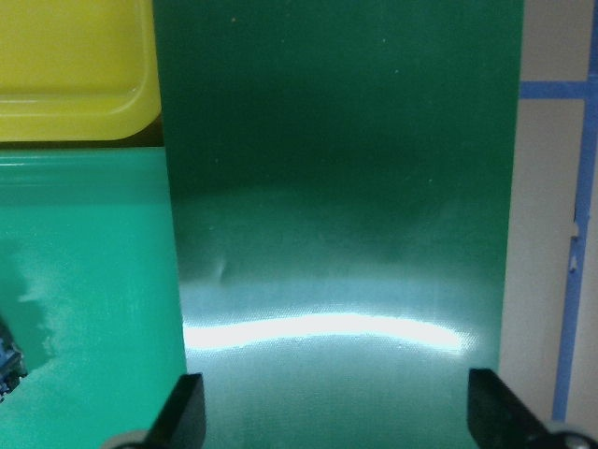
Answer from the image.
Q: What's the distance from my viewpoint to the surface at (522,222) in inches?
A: The estimated depth of the surface at (522,222) from the camera is 11 inches.
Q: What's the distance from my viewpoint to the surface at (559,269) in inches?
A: The estimated depth of the surface at (559,269) from the camera is 11 inches.
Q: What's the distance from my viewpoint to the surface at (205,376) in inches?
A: The estimated depth of the surface at (205,376) from the camera is 8 inches.
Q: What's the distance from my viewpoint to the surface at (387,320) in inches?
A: The estimated depth of the surface at (387,320) from the camera is 8 inches.
